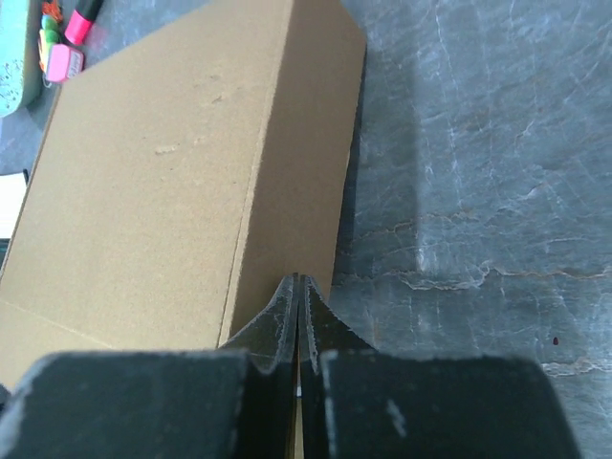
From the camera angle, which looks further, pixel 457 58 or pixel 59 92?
pixel 59 92

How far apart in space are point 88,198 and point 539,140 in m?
0.238

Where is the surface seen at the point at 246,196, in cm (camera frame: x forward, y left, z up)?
(14.2, 2.2, 1.3)

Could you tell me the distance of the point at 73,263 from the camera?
214mm

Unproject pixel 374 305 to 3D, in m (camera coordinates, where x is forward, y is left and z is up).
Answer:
(0.192, -0.036, -0.038)

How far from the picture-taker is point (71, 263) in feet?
0.708

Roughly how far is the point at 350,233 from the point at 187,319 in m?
0.097

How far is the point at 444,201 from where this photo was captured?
17.4 cm

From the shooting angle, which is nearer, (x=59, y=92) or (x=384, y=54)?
(x=384, y=54)

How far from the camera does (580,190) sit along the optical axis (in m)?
0.143

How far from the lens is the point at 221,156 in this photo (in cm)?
15.6

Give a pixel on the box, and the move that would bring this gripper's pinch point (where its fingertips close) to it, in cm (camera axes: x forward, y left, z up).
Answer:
(153, 190), offset (3.2, 7.1, 4.0)

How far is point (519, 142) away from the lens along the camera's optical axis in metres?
0.157

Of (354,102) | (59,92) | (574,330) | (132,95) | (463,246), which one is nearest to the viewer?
(574,330)

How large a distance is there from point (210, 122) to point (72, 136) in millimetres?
159

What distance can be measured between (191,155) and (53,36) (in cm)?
42.1

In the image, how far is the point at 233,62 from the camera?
166mm

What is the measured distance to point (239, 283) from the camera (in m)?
0.135
